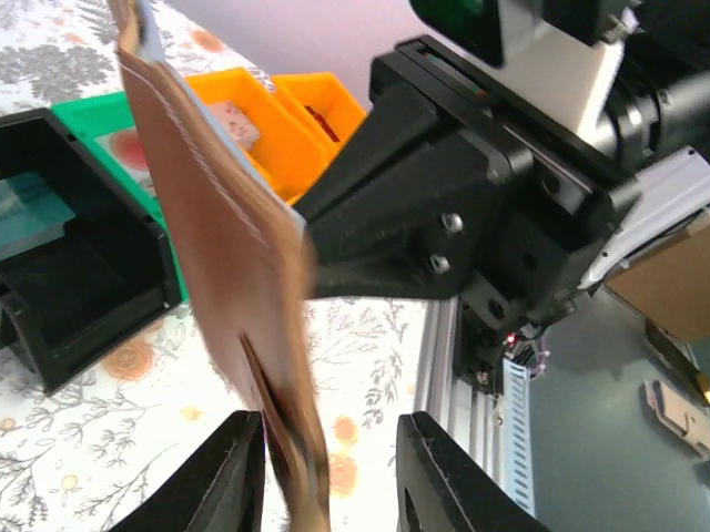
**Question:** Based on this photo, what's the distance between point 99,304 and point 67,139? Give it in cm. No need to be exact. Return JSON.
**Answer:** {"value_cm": 13}

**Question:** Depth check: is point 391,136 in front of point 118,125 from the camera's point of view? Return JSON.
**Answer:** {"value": true}

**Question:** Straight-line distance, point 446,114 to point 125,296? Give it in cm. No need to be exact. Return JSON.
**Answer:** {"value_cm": 33}

